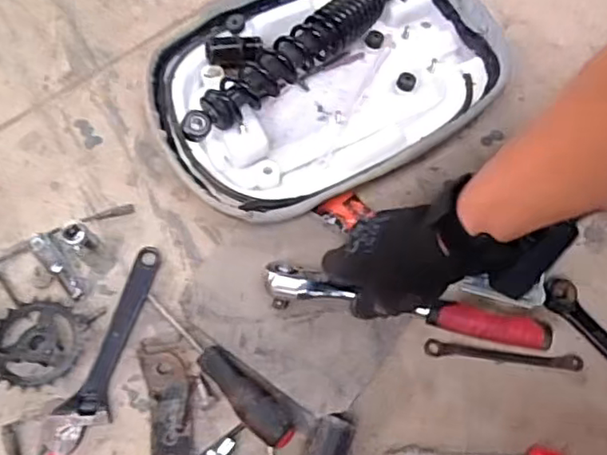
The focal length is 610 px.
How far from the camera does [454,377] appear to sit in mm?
560

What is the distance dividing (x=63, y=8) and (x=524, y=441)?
68.5 cm

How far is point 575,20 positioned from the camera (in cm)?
71.7

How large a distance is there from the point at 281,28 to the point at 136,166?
21.8 cm

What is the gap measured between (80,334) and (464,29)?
508 mm

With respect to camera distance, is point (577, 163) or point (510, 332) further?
point (510, 332)

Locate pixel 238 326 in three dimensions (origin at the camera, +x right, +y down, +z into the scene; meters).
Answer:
(-0.058, 0.089, 0.548)

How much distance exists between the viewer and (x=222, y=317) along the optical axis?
55.1cm

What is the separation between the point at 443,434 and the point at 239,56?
0.43 meters

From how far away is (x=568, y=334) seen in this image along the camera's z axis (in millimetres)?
564

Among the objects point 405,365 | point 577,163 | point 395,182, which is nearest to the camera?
point 577,163

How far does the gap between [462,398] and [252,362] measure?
19.2 centimetres

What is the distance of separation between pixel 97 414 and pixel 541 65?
58.5 cm

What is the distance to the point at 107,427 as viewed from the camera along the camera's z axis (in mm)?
540

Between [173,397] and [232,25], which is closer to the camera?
[173,397]

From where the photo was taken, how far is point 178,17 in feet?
2.35

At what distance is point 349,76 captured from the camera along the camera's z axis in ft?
2.21

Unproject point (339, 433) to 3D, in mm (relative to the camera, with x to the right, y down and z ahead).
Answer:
(30, 172, 511)

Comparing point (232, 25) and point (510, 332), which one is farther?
point (232, 25)

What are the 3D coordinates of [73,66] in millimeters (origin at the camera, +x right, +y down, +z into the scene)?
(-262, -183, 696)

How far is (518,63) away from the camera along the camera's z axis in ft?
2.26

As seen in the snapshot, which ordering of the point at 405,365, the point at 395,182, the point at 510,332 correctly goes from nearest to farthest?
the point at 510,332, the point at 405,365, the point at 395,182

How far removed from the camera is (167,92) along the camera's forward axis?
25.35 inches
